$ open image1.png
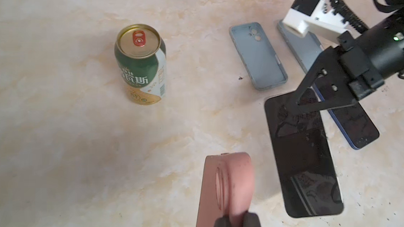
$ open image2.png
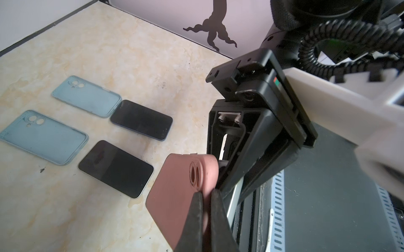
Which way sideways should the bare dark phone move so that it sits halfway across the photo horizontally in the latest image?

right

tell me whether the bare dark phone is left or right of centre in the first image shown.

right

